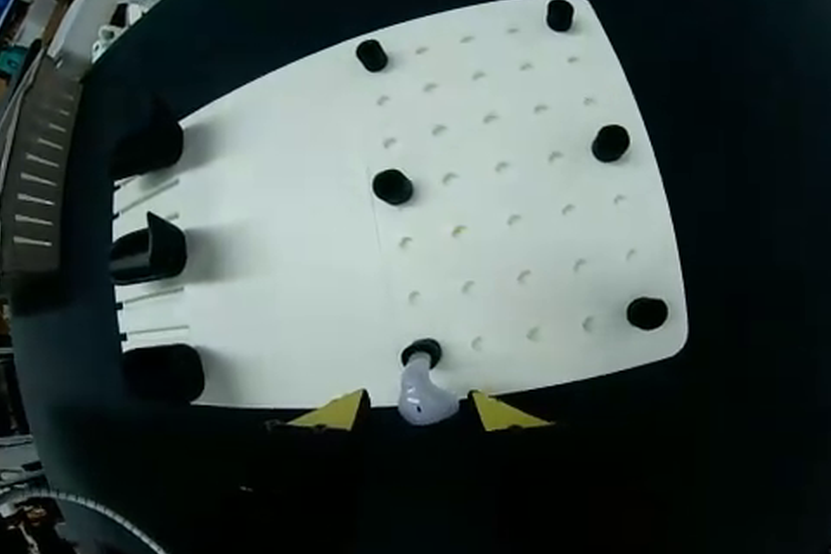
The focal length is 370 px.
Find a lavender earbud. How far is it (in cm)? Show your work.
Position in the image: (425, 395)
Edge pixels: (397, 408), (435, 383)
Size in pixels = √((435 - 397)² + (408 - 383)²) = 45 px
Actual size ≈ 1.3 cm
Distance = focal length · actual size / size in pixels = 370 · 1.3 / 45 = 10.7 cm
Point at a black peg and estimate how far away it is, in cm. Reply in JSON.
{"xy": [428, 348], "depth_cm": 12.0}
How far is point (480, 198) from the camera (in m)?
0.13
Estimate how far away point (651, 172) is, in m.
0.11
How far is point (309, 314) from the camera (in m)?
0.14
